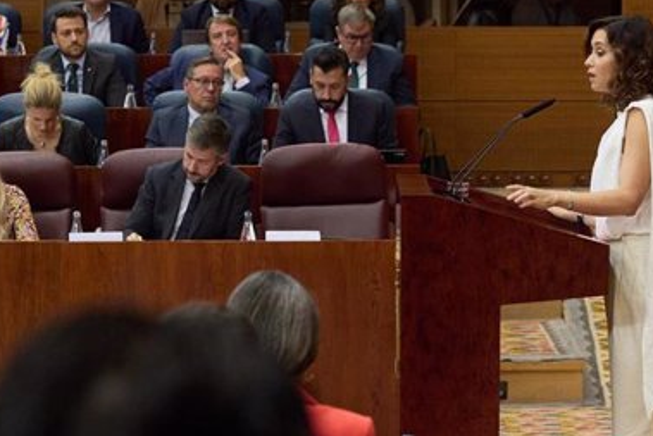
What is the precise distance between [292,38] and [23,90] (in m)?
7.82

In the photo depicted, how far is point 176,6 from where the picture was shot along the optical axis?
24704mm

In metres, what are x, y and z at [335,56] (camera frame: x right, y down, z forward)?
(0.04, -0.67, 17.99)

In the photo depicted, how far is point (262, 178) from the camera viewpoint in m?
15.1

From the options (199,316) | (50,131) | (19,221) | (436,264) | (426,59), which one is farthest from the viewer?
(426,59)

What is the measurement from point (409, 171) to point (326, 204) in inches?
12.2

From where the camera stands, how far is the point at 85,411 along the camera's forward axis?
2.35m

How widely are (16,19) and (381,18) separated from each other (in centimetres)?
204

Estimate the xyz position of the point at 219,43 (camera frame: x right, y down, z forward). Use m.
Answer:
(-0.49, -0.80, 20.09)

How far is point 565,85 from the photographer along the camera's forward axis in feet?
81.2

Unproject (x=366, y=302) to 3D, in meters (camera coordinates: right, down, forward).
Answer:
(0.10, 0.22, 11.17)

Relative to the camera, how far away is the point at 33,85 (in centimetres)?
1641

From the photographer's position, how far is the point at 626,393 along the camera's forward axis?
1148 cm

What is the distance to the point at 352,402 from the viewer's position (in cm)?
1124

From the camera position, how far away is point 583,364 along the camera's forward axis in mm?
17508

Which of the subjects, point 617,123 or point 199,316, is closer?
point 199,316

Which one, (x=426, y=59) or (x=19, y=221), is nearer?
(x=19, y=221)

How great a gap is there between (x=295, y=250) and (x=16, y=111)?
254 inches

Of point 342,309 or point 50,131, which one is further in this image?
point 50,131

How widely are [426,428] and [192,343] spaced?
8667mm

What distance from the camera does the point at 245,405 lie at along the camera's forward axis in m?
2.46

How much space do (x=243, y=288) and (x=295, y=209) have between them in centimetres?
765

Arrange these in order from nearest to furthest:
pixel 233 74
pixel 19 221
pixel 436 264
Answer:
pixel 436 264 < pixel 19 221 < pixel 233 74
